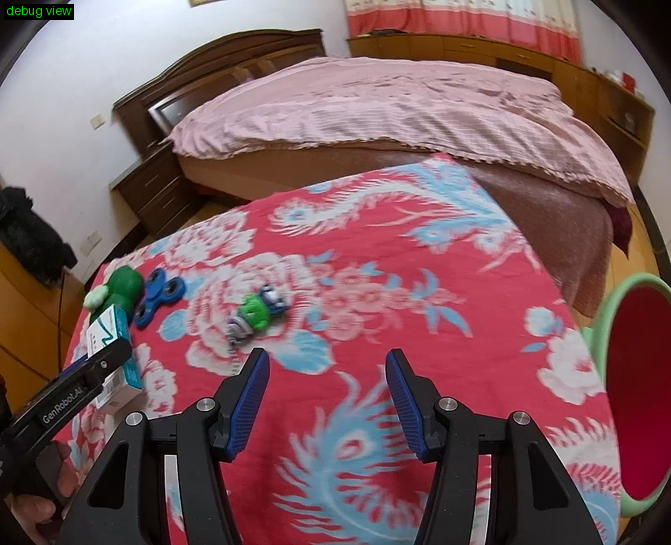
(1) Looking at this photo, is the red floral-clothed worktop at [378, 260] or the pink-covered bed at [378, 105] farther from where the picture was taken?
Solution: pink-covered bed
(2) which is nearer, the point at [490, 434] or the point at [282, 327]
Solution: point at [490, 434]
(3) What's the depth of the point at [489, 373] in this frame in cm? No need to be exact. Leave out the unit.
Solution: 12
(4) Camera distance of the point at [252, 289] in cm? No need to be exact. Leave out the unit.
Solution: 20
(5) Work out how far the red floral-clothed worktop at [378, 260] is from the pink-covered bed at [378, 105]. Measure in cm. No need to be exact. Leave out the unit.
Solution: 60
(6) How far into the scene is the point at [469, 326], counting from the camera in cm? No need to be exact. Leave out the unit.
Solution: 14
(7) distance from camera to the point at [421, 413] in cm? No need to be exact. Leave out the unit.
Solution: 7
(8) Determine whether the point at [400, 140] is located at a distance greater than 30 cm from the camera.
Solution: Yes
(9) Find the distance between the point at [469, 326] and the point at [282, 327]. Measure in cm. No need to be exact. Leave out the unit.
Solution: 12
